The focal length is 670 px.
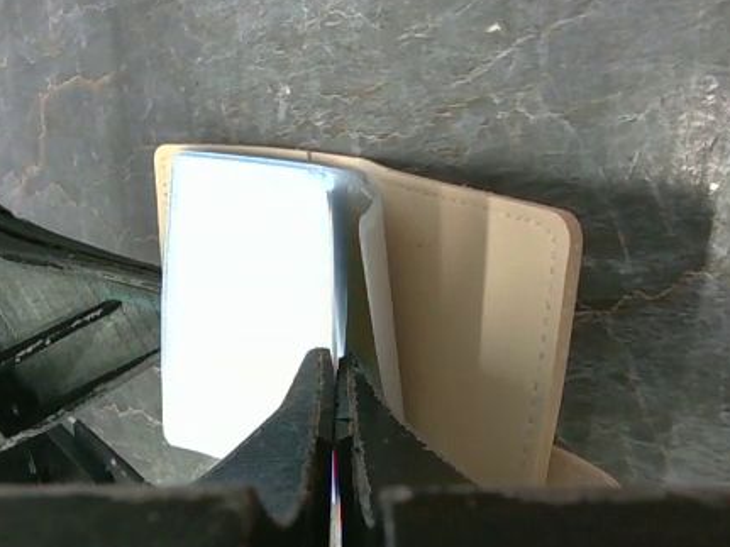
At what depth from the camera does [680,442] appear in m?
0.128

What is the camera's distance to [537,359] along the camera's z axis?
13.7 cm

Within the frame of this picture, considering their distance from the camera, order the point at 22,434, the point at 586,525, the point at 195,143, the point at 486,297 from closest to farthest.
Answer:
1. the point at 586,525
2. the point at 486,297
3. the point at 22,434
4. the point at 195,143

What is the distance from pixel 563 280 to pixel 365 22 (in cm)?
8.3

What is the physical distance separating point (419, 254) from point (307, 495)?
0.302ft

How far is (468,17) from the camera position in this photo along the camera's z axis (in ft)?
0.480

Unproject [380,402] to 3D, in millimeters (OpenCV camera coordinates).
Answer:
(3, 22, 114)

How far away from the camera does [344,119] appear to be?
17.7 cm

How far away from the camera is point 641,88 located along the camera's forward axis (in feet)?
0.404

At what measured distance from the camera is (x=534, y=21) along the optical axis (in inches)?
5.34

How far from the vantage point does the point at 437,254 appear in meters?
0.154

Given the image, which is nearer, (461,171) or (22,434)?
(461,171)

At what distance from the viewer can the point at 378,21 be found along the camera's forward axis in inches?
6.46

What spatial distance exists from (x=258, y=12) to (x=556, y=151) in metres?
0.106

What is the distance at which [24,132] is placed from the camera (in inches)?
13.54

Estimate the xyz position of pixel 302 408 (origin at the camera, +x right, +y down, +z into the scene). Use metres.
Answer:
(-0.010, 0.022, 0.108)

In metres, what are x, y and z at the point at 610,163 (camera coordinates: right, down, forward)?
(0.047, -0.021, 0.129)

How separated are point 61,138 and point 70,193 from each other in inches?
1.04

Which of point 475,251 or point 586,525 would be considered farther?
point 475,251

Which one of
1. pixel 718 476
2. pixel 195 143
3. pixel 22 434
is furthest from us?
pixel 195 143

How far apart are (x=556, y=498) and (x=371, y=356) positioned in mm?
128

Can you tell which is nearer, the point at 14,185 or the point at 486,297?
the point at 486,297

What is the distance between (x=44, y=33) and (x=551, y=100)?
263 mm
